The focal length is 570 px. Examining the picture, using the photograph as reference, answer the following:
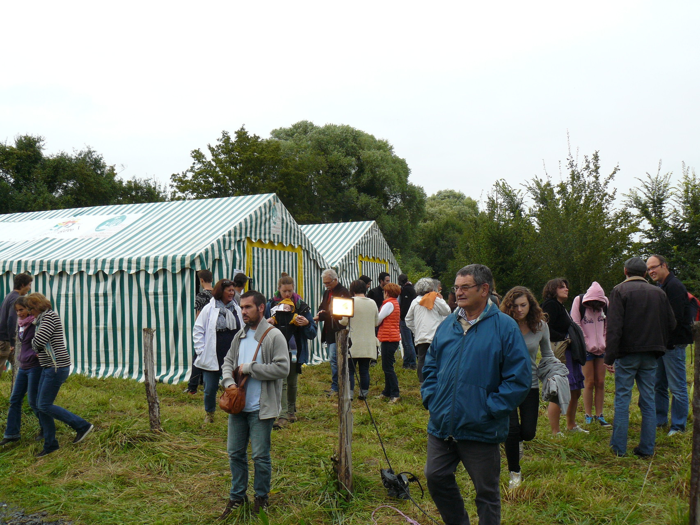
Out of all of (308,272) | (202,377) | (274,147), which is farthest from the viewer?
(274,147)

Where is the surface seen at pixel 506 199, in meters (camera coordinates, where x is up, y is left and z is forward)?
(2.37, -5.93, 21.41)

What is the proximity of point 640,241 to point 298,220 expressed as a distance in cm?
1636

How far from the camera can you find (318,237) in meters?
15.6

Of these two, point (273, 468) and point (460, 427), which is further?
point (273, 468)

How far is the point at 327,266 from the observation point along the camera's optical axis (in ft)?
42.8

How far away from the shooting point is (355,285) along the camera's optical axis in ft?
25.1

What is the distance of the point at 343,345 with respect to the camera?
14.3 feet

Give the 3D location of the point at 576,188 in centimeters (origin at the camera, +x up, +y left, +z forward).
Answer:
(285, -866, 2164)

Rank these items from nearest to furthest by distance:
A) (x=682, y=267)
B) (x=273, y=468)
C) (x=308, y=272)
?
(x=273, y=468)
(x=308, y=272)
(x=682, y=267)

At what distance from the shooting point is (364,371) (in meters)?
7.68

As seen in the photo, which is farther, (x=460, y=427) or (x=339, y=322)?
(x=339, y=322)

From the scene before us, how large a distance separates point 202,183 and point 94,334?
68.9 ft

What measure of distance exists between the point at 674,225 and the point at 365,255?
43.9 feet

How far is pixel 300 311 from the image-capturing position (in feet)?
22.0

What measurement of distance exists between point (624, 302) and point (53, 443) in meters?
5.59

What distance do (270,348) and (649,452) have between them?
3.53 m

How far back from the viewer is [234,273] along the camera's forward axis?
9.70 m

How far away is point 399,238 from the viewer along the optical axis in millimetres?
34469

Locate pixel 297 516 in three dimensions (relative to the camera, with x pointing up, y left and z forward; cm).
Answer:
(-175, 36, 389)

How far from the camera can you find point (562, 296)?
5664mm

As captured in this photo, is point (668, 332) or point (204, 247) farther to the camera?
point (204, 247)

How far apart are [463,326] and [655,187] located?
22.3 meters
